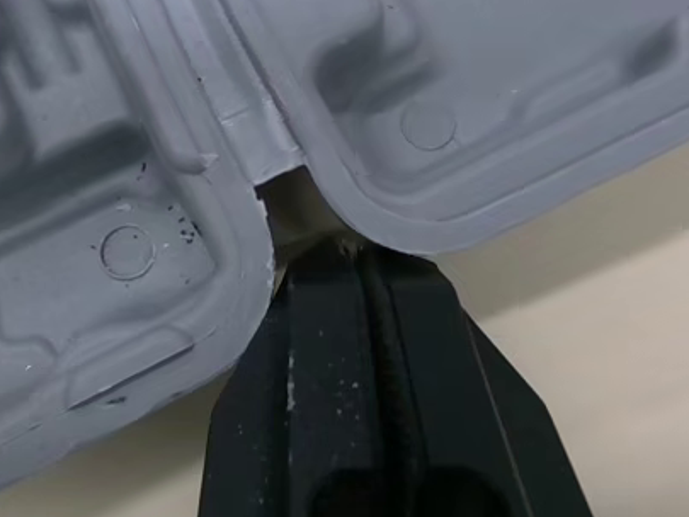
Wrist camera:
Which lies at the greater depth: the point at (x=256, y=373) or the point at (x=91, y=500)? The point at (x=91, y=500)
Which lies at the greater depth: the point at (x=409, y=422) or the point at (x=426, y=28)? The point at (x=426, y=28)
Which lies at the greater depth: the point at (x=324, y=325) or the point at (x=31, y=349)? The point at (x=31, y=349)
